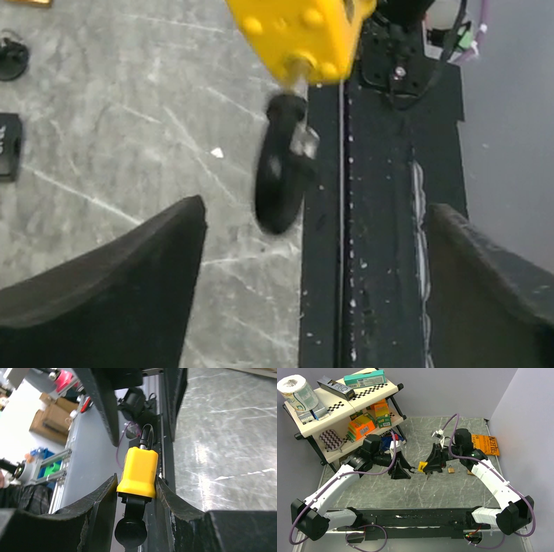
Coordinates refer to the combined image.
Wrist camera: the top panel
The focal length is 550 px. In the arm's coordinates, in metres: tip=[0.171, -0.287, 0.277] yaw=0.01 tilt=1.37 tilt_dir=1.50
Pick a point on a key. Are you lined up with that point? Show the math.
Key: pixel (279, 177)
Going straight down, the gripper lands at: (195, 340)
Error right in the image ≈ -0.016 m (measured in the arm's xy plane; from this camera angle, the point appears right of the landing spot)
Error up in the image ≈ -0.002 m
Image right, in the arm's axes = (cos(yaw), sin(yaw)) = (cos(0.01), sin(0.01)) = (1.000, 0.010)
Image up, in the arm's axes = (-sin(yaw), cos(yaw)) = (-0.010, 1.000)
Move = error right · image right + error up · image up = -0.016 · (1.000, 0.010) + (-0.002) · (-0.010, 1.000) = (-0.016, -0.002) m
New position = tip + move = (0.171, -0.287) + (-0.016, -0.002) = (0.155, -0.289) m
Length of the move = √((-0.016)² + (-0.002)²) = 0.016 m
Lined up (within 0.02 m)? 0.016 < 0.02, so yes
